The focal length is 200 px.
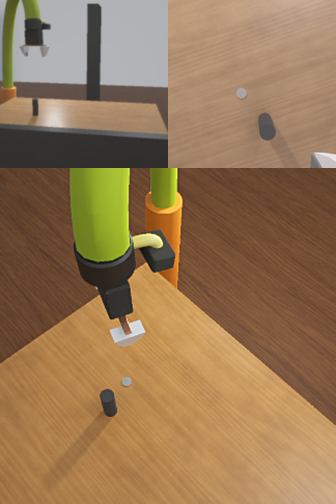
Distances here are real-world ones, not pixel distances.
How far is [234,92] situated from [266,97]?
0.060m

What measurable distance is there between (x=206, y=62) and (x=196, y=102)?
75 mm

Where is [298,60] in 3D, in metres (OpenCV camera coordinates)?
(0.083, -0.042, 0.349)

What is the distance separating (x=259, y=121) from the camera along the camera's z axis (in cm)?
33.4

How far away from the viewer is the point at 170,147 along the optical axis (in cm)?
36.7

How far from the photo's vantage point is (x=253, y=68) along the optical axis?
351mm

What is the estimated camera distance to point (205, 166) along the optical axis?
37.0 cm

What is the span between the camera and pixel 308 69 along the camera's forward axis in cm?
35.1

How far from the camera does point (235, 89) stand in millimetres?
355

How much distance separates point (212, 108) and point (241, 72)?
0.083 m

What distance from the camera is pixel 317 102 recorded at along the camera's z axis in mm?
357

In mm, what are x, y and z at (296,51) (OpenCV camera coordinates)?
(79, -58, 347)

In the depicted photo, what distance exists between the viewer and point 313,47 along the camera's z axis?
1.137 feet

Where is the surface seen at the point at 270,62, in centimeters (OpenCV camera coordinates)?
(3.4, -3.8, 35.0)

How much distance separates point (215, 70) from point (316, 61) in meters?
0.181

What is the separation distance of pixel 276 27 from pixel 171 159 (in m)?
0.310

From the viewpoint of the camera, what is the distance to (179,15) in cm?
34.2
